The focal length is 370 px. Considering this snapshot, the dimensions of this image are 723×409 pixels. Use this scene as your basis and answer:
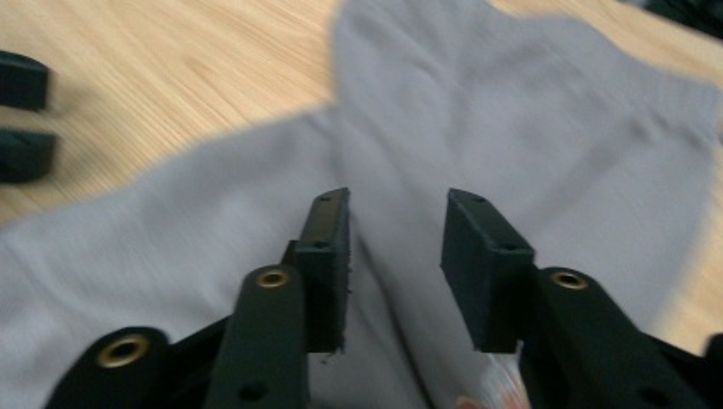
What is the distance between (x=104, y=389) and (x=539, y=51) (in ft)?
0.874

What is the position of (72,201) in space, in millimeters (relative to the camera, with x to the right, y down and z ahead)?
(-127, -1, 162)

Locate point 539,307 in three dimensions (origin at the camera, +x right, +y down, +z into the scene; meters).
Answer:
(0.032, 0.018, 0.065)

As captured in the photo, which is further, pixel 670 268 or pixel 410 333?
pixel 670 268

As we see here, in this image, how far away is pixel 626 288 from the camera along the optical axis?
15.7cm

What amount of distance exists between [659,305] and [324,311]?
0.154m

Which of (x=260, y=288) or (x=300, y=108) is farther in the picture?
(x=300, y=108)

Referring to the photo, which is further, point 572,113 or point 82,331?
point 572,113

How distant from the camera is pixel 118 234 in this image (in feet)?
0.510

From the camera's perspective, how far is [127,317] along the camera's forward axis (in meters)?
0.138

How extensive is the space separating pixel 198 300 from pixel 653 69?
0.955 feet

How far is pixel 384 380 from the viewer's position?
0.438 feet

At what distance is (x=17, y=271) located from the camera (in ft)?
0.477

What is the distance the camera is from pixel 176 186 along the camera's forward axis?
0.553 ft

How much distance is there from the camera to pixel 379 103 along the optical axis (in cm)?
20.3

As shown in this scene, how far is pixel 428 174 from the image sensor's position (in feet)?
0.591

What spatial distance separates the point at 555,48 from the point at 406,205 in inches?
6.26

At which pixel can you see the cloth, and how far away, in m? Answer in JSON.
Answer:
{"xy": [512, 109], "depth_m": 0.207}
